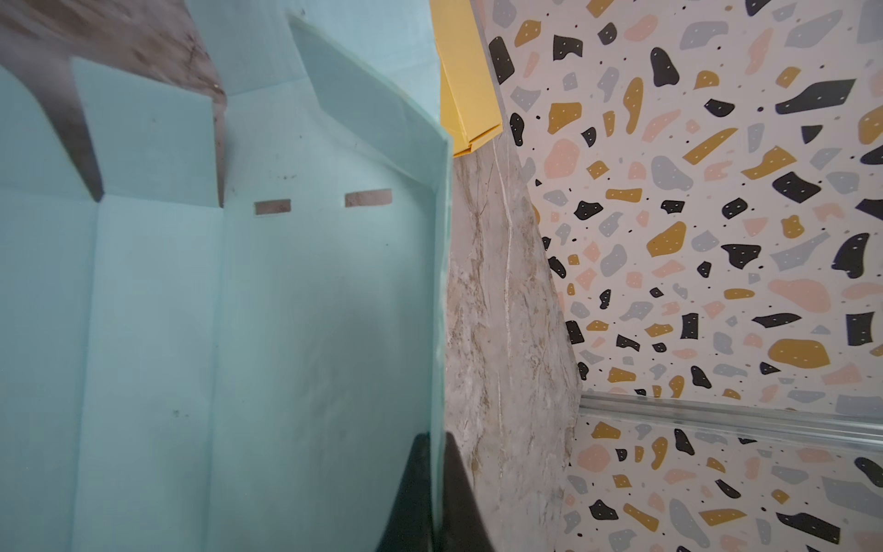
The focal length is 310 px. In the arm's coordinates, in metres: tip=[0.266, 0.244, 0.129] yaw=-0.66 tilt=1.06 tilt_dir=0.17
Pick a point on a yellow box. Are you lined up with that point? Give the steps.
Yellow box: pixel (470, 108)
Going straight down, the gripper lands at: (401, 442)
Error right in the picture ≈ 0.147 m
Error up in the picture ≈ 0.242 m
Picture right, in the arm's axes = (cos(yaw), sin(yaw)) = (cos(-0.66), sin(-0.66)) = (0.790, -0.613)
Picture up, in the arm's axes = (-sin(yaw), cos(yaw)) = (0.613, 0.790)
Move = error right * picture right + error up * picture up = 0.147 * (0.790, -0.613) + 0.242 * (0.613, 0.790) = (0.264, 0.101) m
Goal = tip + move = (0.266, 0.244) + (0.264, 0.101) = (0.530, 0.345) m
Distance to move = sqrt(0.264^2 + 0.101^2) = 0.283 m
Lined up (within 0.02 m)? 0.283 >= 0.02, so no
